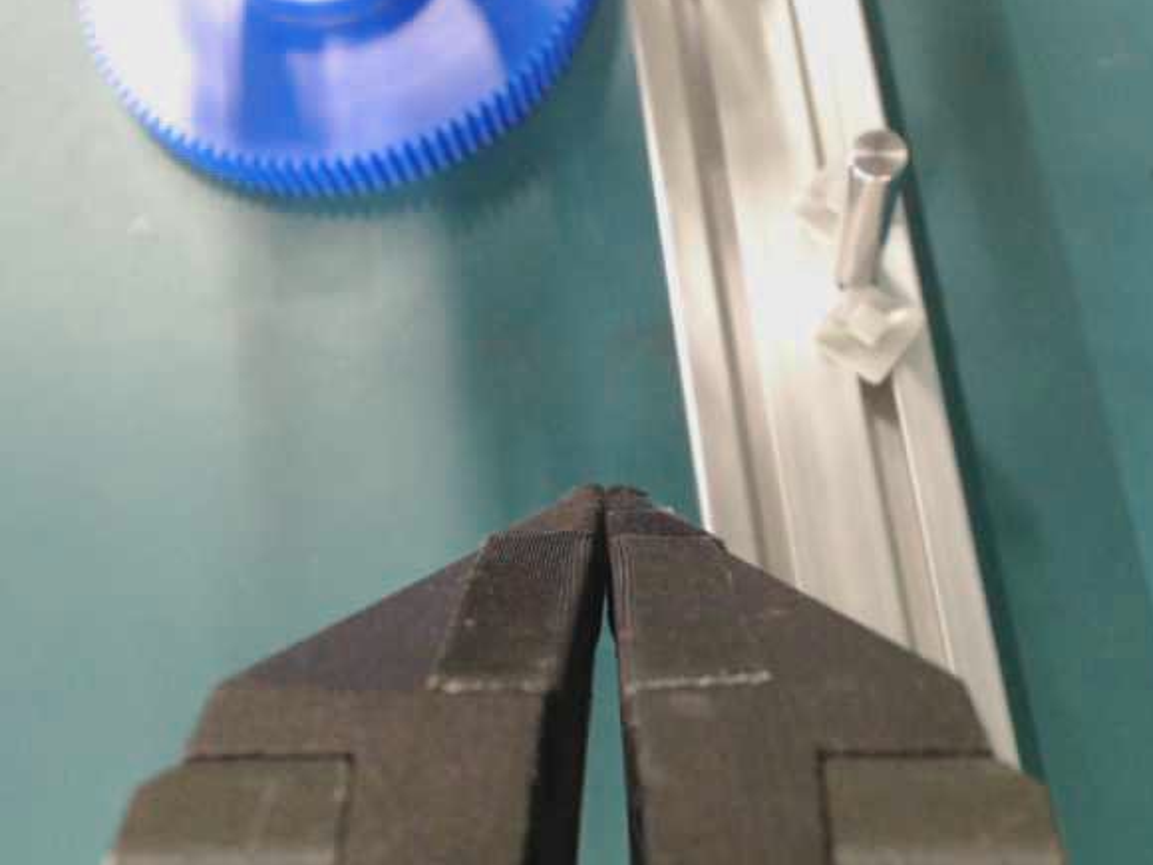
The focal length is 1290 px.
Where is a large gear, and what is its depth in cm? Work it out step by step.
Position in the image: (281, 90)
Endpoints: (122, 93), (543, 93)
Size in pixels = 543 - 122 = 421 px
True size ≈ 12.1 cm
Distance from the camera = focal length · true size / size in pixels = 1290 · 12.1 / 421 = 37.1 cm
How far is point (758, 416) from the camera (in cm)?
31.2
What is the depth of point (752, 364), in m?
0.316
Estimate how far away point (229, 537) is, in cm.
33.1
